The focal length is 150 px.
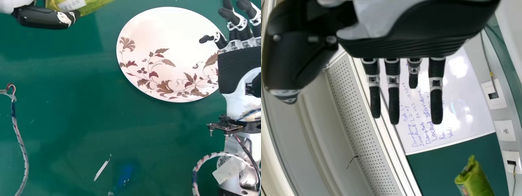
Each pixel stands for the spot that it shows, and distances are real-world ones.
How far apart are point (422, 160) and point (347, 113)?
92.1 cm

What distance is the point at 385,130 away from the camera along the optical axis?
1.245 meters

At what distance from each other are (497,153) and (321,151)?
1.439 meters

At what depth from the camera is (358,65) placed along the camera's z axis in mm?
1344

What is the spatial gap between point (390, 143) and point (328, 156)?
0.655m

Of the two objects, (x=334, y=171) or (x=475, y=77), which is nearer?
(x=475, y=77)

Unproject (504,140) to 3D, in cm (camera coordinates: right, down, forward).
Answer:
(54.3, 21.8, 67.4)

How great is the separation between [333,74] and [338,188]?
1191 mm

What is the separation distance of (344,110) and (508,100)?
4.875ft

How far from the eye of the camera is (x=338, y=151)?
57.40 inches

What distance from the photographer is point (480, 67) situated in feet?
2.376

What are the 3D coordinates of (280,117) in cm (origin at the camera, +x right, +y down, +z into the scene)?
(-101.8, 16.7, 107.5)

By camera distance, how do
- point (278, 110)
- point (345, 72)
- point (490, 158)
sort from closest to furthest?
point (490, 158) → point (278, 110) → point (345, 72)

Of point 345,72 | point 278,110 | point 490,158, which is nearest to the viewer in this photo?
point 490,158

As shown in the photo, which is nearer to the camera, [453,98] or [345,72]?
[453,98]

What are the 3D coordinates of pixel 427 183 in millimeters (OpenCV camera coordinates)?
(209, 646, 1053)

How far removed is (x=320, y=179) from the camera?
1.173 m

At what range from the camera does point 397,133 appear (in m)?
1.195

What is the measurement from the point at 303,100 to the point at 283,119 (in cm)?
29.9

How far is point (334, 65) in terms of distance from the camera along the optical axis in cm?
157.2

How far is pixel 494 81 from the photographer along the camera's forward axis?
0.660 m

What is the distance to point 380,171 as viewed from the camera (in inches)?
54.14

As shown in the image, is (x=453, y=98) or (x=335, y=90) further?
(x=335, y=90)
